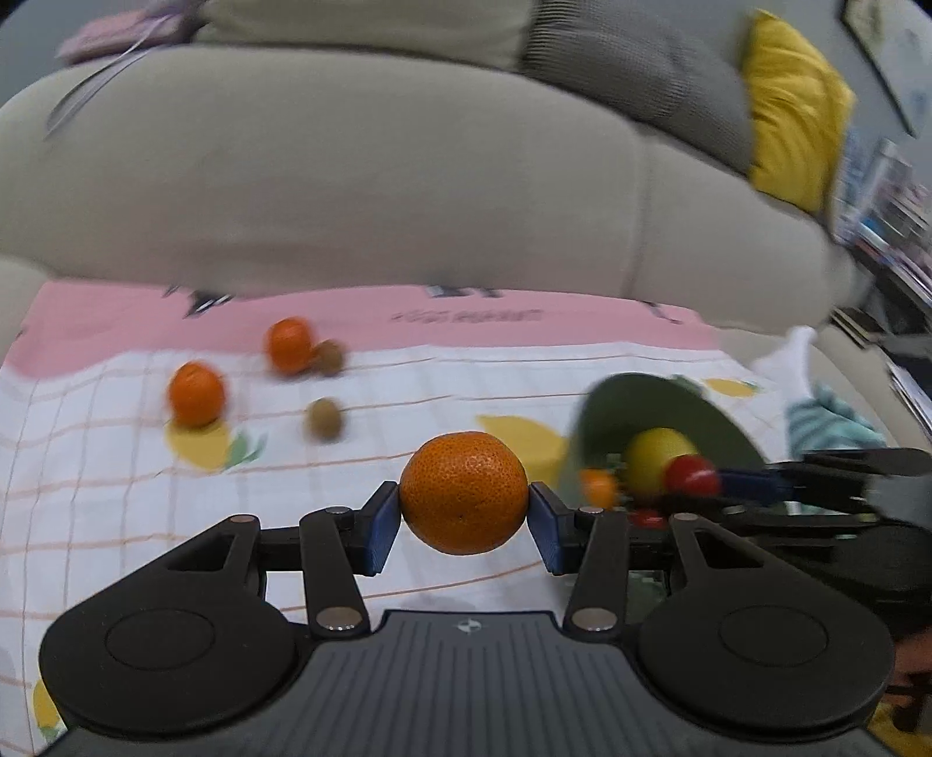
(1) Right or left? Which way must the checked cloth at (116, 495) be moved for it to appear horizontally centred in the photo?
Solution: right
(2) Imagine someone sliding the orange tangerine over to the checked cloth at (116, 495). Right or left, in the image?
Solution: left
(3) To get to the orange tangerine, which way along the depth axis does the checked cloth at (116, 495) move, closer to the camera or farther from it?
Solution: closer
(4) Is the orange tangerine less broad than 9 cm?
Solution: yep
